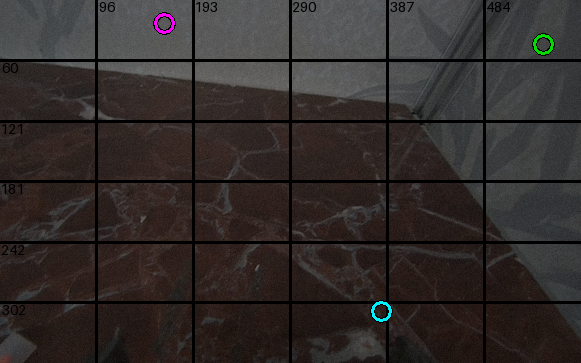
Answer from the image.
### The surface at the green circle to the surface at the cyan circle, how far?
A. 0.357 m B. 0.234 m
A.

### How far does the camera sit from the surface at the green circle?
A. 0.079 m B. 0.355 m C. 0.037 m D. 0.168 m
B.

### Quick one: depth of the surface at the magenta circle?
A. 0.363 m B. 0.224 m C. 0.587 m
A.

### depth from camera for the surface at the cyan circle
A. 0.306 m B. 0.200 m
B.

